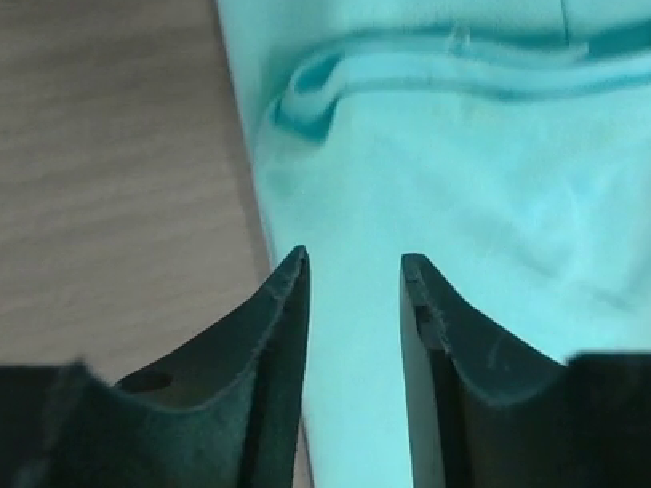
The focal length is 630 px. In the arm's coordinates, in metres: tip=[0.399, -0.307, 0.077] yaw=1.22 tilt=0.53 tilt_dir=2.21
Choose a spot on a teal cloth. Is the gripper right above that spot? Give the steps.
Teal cloth: pixel (551, 44)
Going straight down, the gripper lands at: (305, 169)
Gap right in the image ≈ 0.082 m
Gap up in the image ≈ 0.035 m
Image right, in the arm's axes = (cos(yaw), sin(yaw)) = (cos(1.22), sin(1.22)) = (0.344, 0.939)
Image up, in the arm's axes = (-sin(yaw), cos(yaw)) = (-0.939, 0.344)
Move = gap right × image right + gap up × image up = 0.082 × (0.344, 0.939) + 0.035 × (-0.939, 0.344) = (-0.005, 0.089) m
New position = tip + move = (0.399, -0.307) + (-0.005, 0.089) = (0.394, -0.218) m
Distance to move = √((-0.005)² + 0.089²) = 0.089 m
Lined up (within 0.02 m)? 0.089 ≥ 0.02, so no
